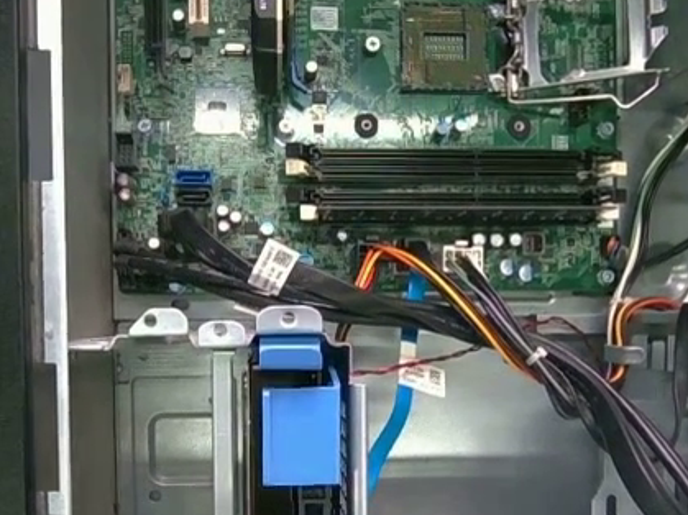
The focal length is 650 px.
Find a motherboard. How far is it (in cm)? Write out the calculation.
Location: (312, 102)
Edges: (115, 116), (616, 116)
Span in pixels = 616 - 115 = 501 px
True span ~ 24.5 cm
Depth = focal length * true span / span in pixels = 650 * 24.5 / 501 = 31.8 cm
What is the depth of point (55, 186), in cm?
16.1
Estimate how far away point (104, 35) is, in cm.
29.8
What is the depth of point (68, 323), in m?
0.16
